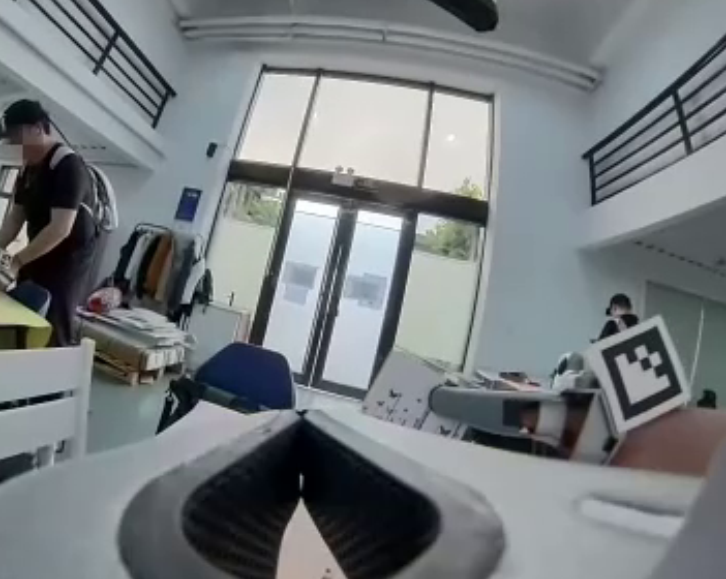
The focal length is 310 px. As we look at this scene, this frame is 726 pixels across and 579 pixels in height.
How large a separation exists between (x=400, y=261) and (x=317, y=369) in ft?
5.529

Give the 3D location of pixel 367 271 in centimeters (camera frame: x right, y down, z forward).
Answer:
(5.5, -21.9, 392.5)

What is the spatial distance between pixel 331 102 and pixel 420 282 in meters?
2.853

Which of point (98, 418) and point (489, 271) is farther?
point (489, 271)

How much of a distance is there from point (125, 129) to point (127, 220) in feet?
4.246

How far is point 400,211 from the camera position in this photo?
3.947 m

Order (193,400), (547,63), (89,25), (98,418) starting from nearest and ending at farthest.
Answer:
1. (193,400)
2. (98,418)
3. (89,25)
4. (547,63)

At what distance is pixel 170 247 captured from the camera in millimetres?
3181

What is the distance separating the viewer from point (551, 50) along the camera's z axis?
11.418ft

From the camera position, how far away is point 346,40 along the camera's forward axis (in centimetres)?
360.7

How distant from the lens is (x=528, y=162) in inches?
149.24

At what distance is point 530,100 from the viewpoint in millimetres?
3862

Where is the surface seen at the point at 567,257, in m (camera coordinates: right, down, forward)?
(2.580, -0.357, 3.701)

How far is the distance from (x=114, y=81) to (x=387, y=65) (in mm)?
3688

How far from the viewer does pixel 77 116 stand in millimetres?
2094

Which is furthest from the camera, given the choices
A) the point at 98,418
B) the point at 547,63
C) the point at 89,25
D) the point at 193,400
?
the point at 547,63

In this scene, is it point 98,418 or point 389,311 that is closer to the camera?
point 98,418

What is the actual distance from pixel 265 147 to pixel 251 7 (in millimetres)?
2471

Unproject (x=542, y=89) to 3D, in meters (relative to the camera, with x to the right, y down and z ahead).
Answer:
(2.745, -2.807, 3.873)

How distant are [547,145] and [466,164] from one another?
1162mm

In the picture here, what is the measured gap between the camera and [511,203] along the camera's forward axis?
3750 mm

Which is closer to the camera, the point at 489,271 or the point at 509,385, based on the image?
the point at 509,385

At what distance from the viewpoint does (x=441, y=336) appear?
388.0cm
